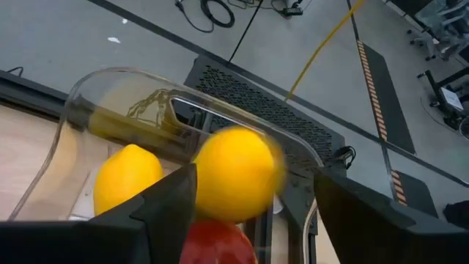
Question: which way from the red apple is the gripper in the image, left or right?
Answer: right

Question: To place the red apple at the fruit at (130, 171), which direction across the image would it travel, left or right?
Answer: left

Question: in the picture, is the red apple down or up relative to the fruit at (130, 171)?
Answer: down

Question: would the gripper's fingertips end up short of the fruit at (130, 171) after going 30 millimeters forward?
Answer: yes

